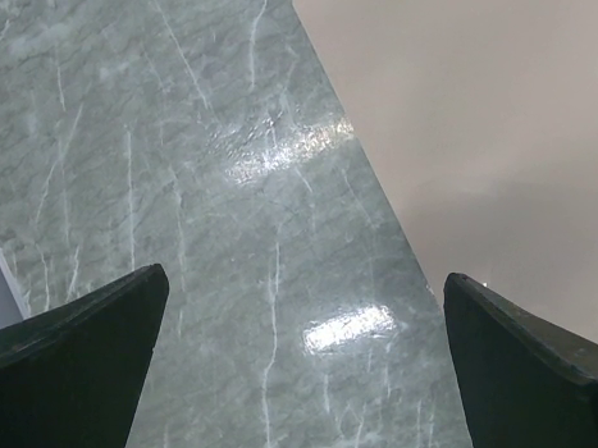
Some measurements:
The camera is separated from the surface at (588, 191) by 0.307 metres.
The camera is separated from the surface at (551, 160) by 0.309 metres.
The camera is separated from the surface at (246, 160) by 0.344 metres.
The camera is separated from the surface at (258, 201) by 0.346 metres.
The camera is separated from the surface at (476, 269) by 0.324 metres.
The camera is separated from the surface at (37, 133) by 0.370 metres.
